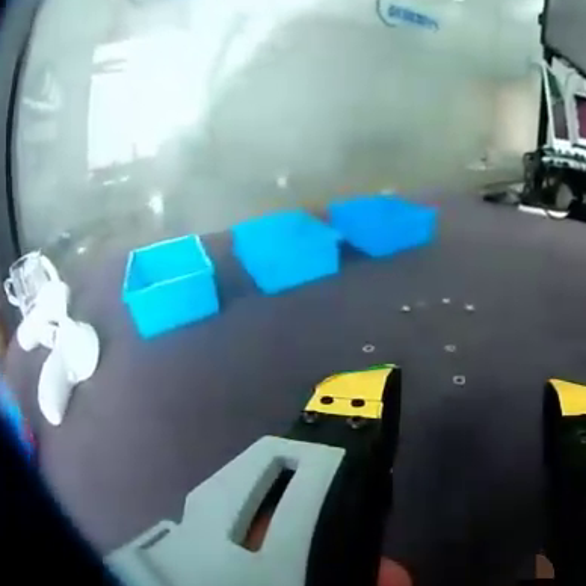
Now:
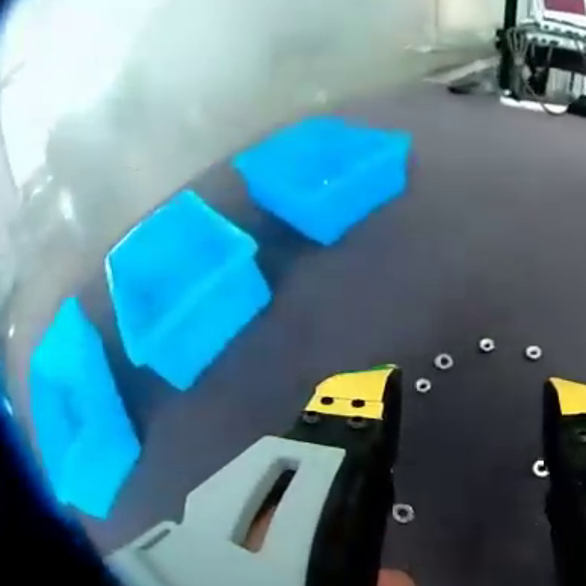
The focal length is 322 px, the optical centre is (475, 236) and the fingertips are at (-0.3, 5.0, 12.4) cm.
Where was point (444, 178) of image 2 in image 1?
[463, 245]
